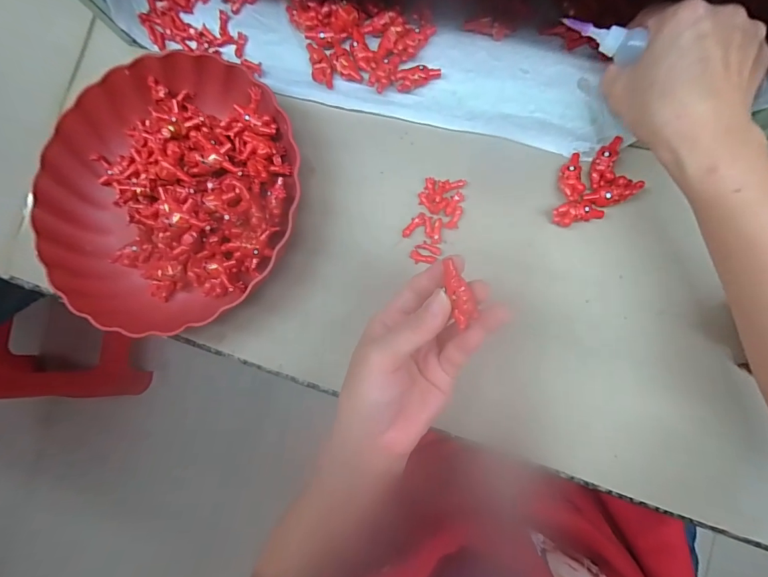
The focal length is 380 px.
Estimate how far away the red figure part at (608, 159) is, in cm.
30.9
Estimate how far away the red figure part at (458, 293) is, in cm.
22.9
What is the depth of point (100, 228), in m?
0.309
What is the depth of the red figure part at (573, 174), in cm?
31.3
